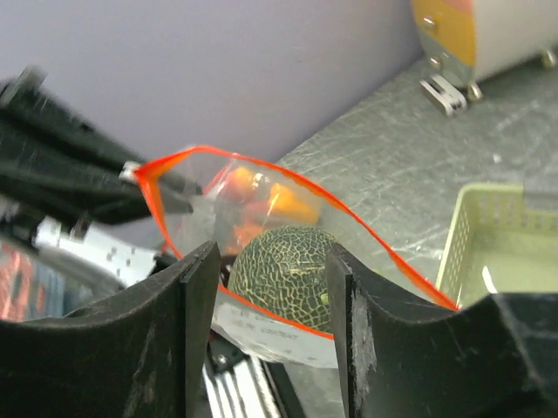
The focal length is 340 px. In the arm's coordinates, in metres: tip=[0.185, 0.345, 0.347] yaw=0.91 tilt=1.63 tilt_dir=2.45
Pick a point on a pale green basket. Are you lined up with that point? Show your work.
Pale green basket: at (500, 248)
Spot straight below the gripper: (316, 294)
Error right in the picture ≈ 0.159 m
Error up in the picture ≈ 0.167 m
Picture right, in the arm's axes = (cos(yaw), sin(yaw)) = (cos(0.91), sin(0.91)) = (0.614, 0.790)
Picture up, in the arm's axes = (-sin(yaw), cos(yaw)) = (-0.790, 0.614)
Move = error right × picture right + error up × picture up = 0.159 × (0.614, 0.790) + 0.167 × (-0.790, 0.614) = (-0.034, 0.228) m
New position = tip + move = (0.185, 0.345) + (-0.034, 0.228) = (0.151, 0.573) m
Distance to move = √((-0.034)² + 0.228²) = 0.231 m
Lined up (within 0.02 m)? 0.231 ≥ 0.02, so no
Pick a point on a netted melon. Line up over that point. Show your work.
Netted melon: at (277, 273)
Spot straight below the gripper: (316, 294)
Error right in the picture ≈ -0.019 m
Error up in the picture ≈ 0.013 m
Picture right, in the arm's axes = (cos(yaw), sin(yaw)) = (cos(0.91), sin(0.91)) = (0.614, 0.790)
Picture up, in the arm's axes = (-sin(yaw), cos(yaw)) = (-0.790, 0.614)
Move = error right × picture right + error up × picture up = -0.019 × (0.614, 0.790) + 0.013 × (-0.790, 0.614) = (-0.022, -0.007) m
New position = tip + move = (0.185, 0.345) + (-0.022, -0.007) = (0.163, 0.338) m
Distance to move = √((-0.022)² + (-0.007)²) = 0.023 m
Lined up already (within 0.02 m)? 0.023 ≥ 0.02, so no
